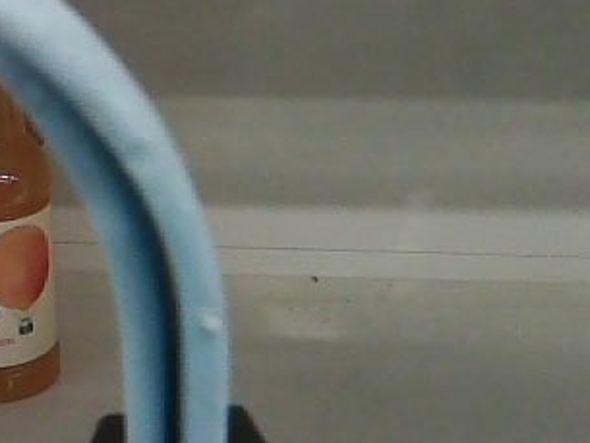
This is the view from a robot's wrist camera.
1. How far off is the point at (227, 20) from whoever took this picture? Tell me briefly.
0.62 meters or so.
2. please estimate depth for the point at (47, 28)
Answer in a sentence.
It's roughly 0.08 meters from the lens.
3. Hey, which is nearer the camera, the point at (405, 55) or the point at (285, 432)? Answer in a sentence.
The nearer one is the point at (285, 432).
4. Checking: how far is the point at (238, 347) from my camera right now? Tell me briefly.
Somewhere near 0.59 meters.
